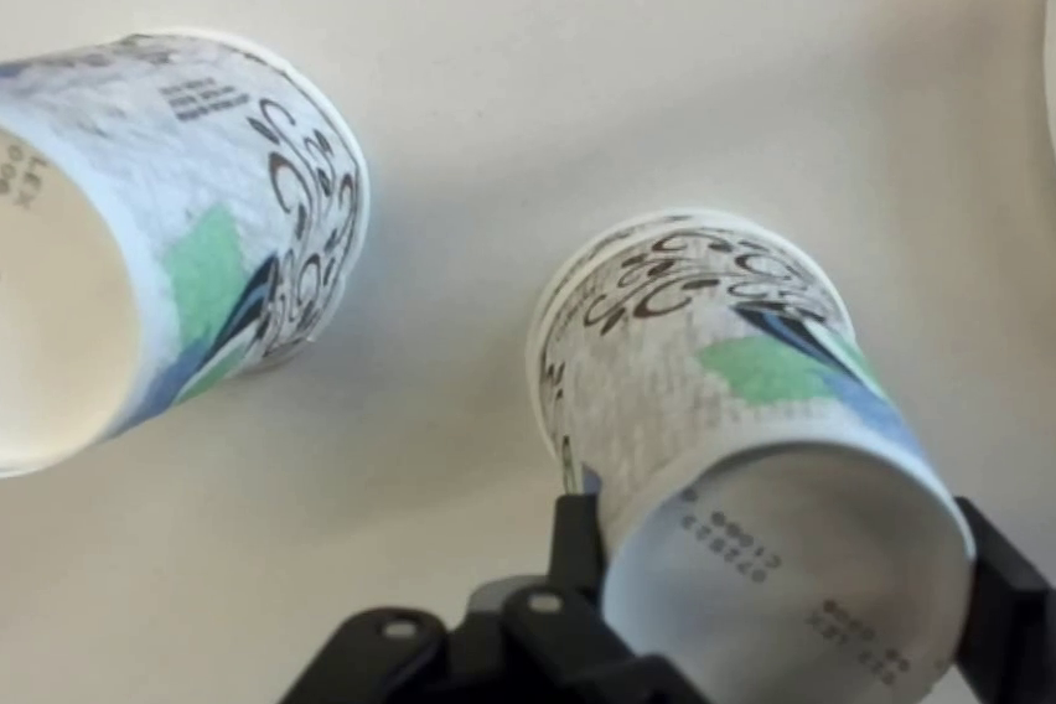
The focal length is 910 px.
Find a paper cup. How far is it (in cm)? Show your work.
Location: (81, 215)
Edge pixels: (35, 59), (109, 436)
Size in pixels = sqrt((109 - 35)^2 + (436 - 59)^2) = 384 px
True size: about 6.5 cm
Distance from the camera = focal length * true size / size in pixels = 910 * 6.5 / 384 = 15.4 cm
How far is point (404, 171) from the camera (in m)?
0.243
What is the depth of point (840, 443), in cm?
13.7
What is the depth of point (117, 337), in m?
0.146
